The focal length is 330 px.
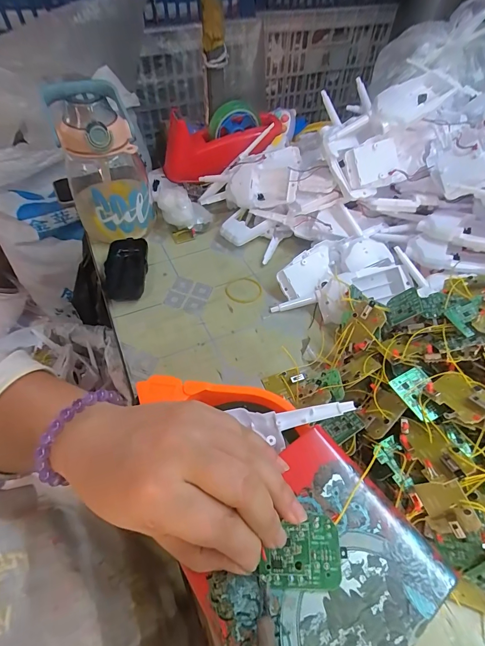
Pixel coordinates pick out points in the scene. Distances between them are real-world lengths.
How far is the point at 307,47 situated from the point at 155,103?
1.826ft

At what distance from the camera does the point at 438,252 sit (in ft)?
1.276

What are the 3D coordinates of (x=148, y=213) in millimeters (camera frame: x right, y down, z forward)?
(-141, -164, 489)

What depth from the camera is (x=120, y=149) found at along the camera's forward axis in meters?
0.419

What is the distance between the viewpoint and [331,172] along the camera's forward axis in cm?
44.0

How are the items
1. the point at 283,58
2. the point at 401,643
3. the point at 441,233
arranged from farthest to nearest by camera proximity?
1. the point at 283,58
2. the point at 441,233
3. the point at 401,643

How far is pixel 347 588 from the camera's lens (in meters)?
0.169

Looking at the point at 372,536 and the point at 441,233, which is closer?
the point at 372,536

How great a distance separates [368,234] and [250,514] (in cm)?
39.4

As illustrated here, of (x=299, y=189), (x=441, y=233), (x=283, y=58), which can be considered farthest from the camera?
(x=283, y=58)

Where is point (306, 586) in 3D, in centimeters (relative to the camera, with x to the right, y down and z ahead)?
(3.3, 13.6, 16.8)

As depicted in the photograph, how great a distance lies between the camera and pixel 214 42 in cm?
48.7

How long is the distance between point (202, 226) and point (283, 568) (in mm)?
448

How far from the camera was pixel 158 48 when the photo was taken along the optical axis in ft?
2.675

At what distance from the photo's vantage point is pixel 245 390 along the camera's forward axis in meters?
0.263

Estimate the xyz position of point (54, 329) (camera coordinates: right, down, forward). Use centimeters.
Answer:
(-39.1, 1.3, 67.6)

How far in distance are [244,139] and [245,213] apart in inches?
5.18

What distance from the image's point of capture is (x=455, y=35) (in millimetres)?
568

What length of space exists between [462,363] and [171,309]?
31.8 cm

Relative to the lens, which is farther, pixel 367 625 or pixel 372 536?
pixel 372 536

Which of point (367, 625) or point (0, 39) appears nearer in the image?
point (367, 625)

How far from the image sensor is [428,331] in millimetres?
305

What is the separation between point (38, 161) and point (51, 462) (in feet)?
2.012
